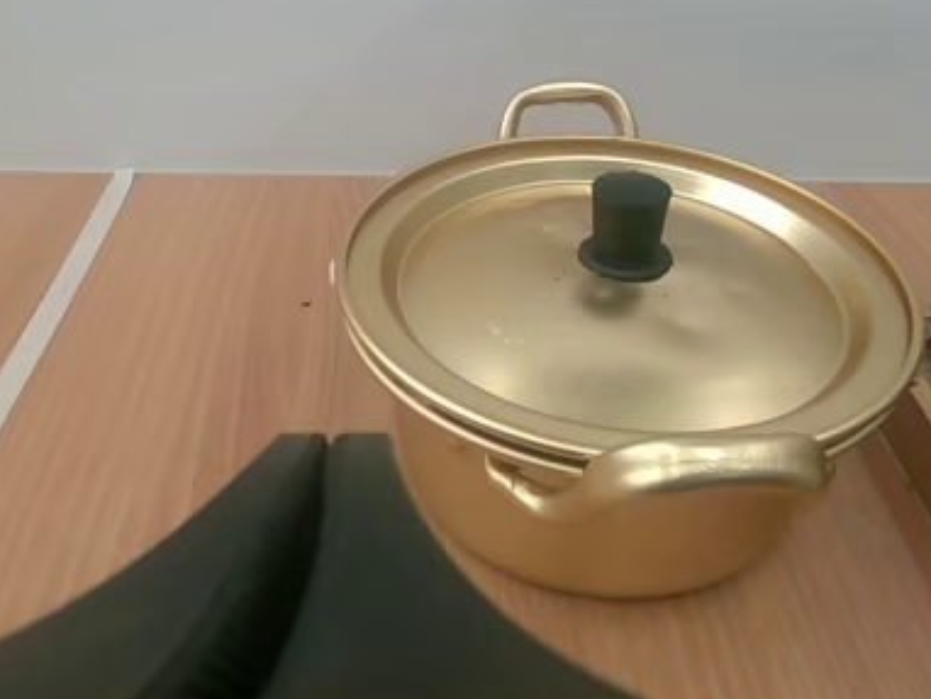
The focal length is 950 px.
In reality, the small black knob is 0.021m wide.
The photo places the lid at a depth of 0.275m.
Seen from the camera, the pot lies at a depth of 0.202m.
